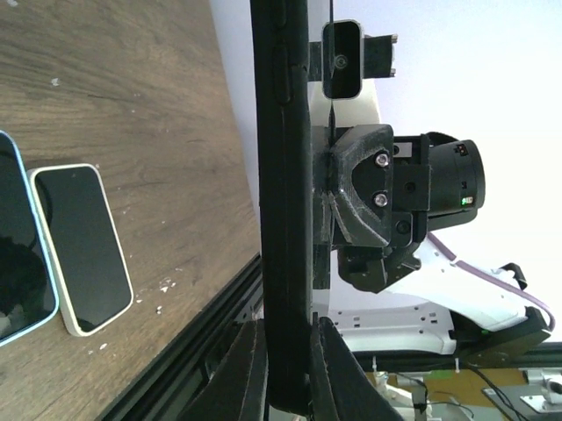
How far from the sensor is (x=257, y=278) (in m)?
0.728

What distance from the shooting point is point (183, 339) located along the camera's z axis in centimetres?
45.4

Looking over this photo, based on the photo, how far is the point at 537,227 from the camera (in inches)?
28.14

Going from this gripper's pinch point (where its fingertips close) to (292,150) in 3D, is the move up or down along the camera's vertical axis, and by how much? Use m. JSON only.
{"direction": "up", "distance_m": 0.049}

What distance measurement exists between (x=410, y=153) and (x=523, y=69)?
65.5 cm

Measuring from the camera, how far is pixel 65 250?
0.292m

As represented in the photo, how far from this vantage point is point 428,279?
350 millimetres

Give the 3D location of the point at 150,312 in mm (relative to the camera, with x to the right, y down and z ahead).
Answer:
(-157, 116, 401)

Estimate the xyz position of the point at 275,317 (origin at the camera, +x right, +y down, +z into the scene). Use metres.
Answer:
(-0.002, 0.025, 0.082)

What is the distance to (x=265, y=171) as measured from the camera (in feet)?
0.256

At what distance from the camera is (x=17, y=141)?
0.913 ft

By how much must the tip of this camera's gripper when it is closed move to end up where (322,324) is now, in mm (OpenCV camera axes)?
(9, -7, -11)

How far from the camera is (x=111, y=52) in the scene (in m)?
0.404

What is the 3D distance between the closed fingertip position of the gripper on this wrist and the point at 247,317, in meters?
0.574

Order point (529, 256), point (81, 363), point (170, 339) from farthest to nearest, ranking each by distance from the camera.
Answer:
point (529, 256) > point (170, 339) > point (81, 363)

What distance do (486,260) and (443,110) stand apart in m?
0.341

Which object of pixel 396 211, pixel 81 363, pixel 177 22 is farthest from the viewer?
pixel 177 22

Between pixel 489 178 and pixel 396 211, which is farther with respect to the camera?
pixel 489 178

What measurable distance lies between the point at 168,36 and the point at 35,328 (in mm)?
456

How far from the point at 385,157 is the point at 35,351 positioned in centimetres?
29.7

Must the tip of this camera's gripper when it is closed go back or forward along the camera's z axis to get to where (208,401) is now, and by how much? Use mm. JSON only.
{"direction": "back", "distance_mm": 41}

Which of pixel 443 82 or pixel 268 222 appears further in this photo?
pixel 443 82

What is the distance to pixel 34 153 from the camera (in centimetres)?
29.1

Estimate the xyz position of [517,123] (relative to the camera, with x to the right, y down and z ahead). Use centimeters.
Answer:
(47.0, -18.2, 68.6)

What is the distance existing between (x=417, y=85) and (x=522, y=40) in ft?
0.660

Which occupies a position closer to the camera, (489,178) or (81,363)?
(81,363)

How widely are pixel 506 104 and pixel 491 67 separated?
81 mm
